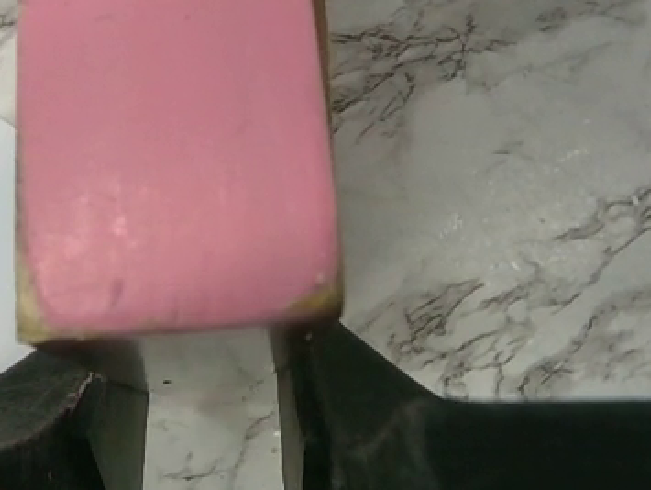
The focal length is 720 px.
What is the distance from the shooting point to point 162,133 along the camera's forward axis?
0.081 meters

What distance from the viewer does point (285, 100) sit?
0.082 metres

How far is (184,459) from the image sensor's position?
0.366 metres

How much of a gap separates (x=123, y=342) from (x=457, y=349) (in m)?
0.282

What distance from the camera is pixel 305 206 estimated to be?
0.264ft

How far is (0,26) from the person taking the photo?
44.4cm

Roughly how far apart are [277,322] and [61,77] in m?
0.038

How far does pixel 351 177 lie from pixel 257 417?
0.130m

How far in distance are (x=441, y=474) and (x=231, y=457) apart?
1.112 ft

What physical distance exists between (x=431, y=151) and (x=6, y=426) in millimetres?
318

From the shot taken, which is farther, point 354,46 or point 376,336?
point 354,46

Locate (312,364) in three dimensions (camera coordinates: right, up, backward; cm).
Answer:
(-0.2, -1.5, -9.6)

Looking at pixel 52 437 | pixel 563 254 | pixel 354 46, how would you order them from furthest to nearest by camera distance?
1. pixel 354 46
2. pixel 563 254
3. pixel 52 437

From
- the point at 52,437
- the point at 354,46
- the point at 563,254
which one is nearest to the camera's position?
the point at 52,437

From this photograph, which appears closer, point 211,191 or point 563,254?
point 211,191

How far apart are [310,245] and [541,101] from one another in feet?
1.011

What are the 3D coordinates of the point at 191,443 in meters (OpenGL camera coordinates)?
(-0.068, -0.100, -0.367)

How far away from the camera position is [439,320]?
35.3 centimetres

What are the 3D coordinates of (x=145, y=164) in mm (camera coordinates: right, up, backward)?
(-21, 9, -80)

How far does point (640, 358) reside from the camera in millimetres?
332

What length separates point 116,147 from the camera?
0.080 meters

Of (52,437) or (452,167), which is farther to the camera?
(452,167)

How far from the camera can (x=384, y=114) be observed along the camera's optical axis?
0.376 meters
